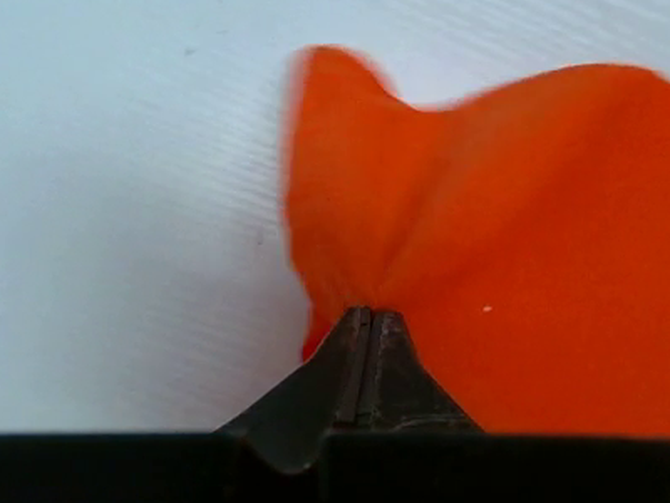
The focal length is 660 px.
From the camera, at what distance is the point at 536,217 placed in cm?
23.5

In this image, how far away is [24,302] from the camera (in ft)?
0.833

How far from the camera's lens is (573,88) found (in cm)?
23.7

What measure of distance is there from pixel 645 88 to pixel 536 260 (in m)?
0.077

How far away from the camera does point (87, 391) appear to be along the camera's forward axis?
0.834 feet

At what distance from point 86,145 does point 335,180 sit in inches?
3.73

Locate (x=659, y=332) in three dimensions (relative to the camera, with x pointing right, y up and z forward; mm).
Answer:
(124, -31, 241)

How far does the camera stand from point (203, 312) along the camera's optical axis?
252 mm

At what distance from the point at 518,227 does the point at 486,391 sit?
0.063 metres

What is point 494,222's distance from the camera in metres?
0.231

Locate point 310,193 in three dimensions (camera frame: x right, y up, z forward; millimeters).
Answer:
(-8, 21, 239)

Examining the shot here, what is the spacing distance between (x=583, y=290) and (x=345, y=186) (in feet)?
0.320

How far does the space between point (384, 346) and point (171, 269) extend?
152 mm

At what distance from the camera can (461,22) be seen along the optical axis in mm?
247

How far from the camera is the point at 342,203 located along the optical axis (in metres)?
0.232

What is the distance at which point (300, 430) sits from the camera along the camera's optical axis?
82 mm

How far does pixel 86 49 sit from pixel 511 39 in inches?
6.27

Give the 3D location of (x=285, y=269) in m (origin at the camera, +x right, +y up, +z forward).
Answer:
(-0.018, -0.007, 0.251)
